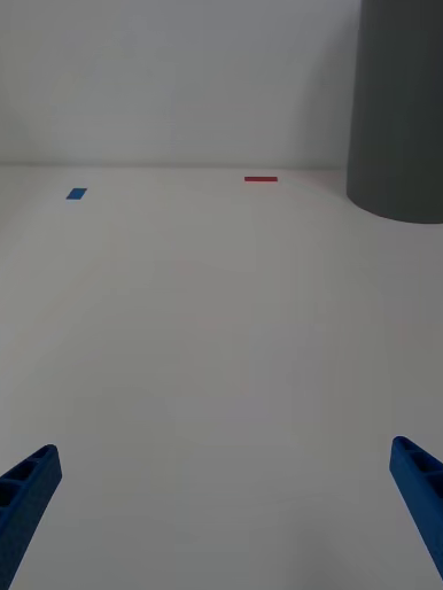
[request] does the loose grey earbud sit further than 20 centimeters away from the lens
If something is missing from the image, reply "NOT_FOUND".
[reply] NOT_FOUND
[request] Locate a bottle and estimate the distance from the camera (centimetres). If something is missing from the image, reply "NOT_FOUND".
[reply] NOT_FOUND
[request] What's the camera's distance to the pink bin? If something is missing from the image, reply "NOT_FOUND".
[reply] NOT_FOUND
